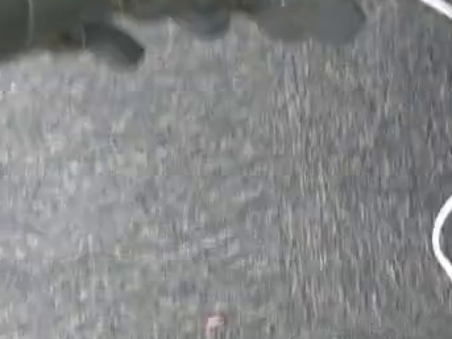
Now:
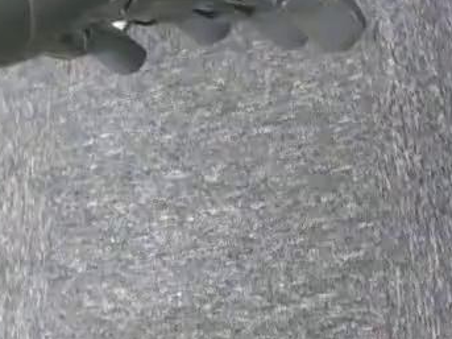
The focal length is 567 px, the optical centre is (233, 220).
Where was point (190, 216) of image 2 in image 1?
[99, 167]
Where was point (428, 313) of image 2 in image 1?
[316, 244]
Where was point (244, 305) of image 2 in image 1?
[151, 247]
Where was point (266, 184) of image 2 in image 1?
[170, 132]
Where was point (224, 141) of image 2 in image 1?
[131, 92]
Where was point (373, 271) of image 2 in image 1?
[268, 209]
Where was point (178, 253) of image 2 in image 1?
[88, 203]
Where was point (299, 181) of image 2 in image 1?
[200, 128]
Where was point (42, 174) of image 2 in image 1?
out of view
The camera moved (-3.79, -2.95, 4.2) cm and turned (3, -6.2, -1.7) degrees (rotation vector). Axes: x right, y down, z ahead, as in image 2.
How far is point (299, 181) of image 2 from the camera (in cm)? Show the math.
Match in image 1: (200, 128)
Lens distortion: small
Without the rotation = (200, 128) rotated by (-3, 6.2, 1.7) degrees = (264, 158)
Parallax in x = 264 - 299 = -35 px
Pixels from centre = 264 - 233 = 31 px
Depth = (focal length * move right - pixels from centre * move ahead) / parallax = (567 * (-3.79) - 31 * 4.2) / (-35) = (-2148.93 - 130.2) / (-35) = -2279.13 / (-35) = 65.1 cm
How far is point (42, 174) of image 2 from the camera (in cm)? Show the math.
Match in image 1: out of view, so can't triangulate
Depth ~ 79.0 cm
